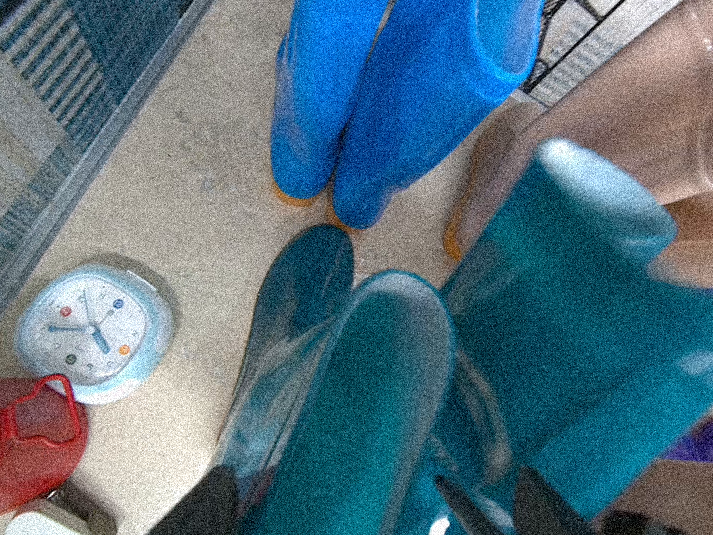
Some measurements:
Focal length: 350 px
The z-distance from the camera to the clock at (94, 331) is 28.9cm.
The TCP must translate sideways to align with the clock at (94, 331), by 23.0cm left.
